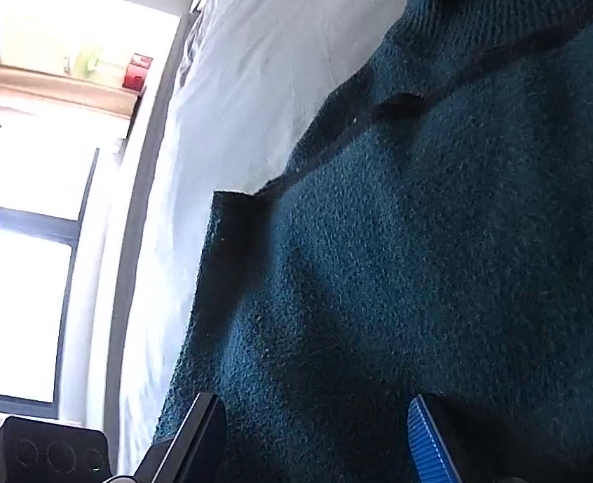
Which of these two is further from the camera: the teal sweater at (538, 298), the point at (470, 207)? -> Farther: the point at (470, 207)
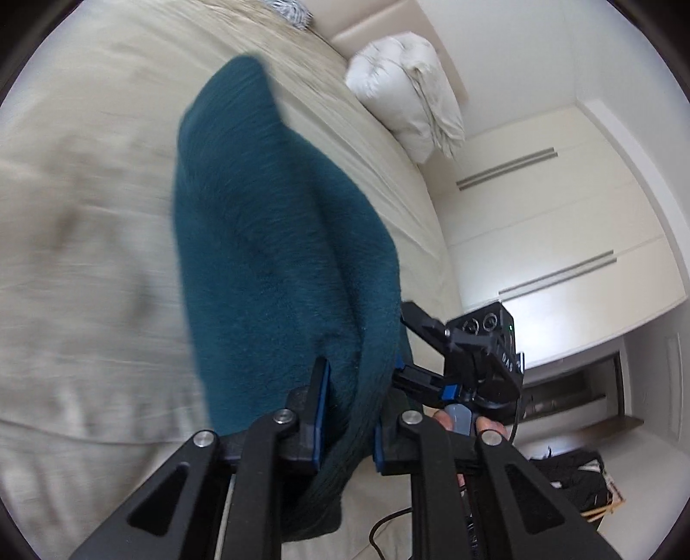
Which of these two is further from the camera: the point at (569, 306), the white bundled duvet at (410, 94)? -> Farther: the point at (569, 306)
